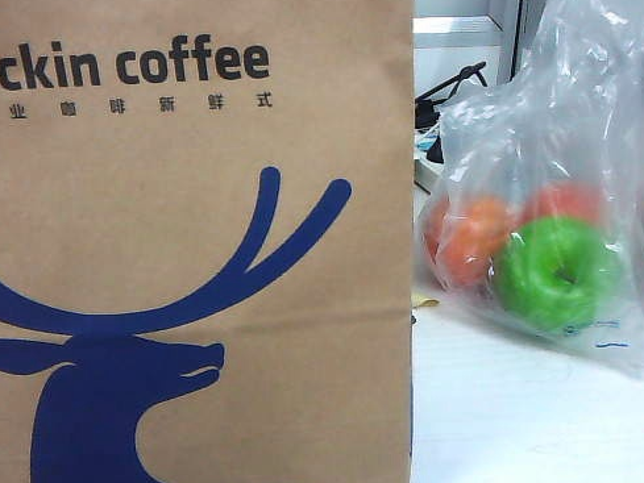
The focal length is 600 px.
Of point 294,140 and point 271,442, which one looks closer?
point 294,140

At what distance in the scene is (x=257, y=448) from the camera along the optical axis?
10.26 inches

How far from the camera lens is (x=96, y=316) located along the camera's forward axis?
0.764ft

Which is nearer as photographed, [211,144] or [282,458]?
[211,144]

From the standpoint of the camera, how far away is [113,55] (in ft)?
0.660

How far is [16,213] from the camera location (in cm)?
21.7

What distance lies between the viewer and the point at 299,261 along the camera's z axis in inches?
8.94

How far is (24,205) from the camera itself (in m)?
0.216

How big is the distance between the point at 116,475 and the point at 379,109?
0.192 metres

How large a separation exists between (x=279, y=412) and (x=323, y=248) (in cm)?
7.8

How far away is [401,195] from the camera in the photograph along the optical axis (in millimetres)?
222

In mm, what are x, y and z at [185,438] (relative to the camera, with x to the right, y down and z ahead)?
(-59, 85, 257)

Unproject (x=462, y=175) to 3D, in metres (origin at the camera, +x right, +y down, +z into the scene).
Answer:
(0.093, -0.043, 0.394)

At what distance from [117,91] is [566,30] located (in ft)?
0.885

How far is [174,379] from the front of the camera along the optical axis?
0.802ft

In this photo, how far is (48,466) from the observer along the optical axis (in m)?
0.257

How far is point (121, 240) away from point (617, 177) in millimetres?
279

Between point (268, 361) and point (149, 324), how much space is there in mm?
49

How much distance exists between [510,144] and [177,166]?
239 mm

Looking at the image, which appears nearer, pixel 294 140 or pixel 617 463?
pixel 294 140

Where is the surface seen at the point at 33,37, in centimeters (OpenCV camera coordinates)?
(-9.3, -6.6, 19.9)
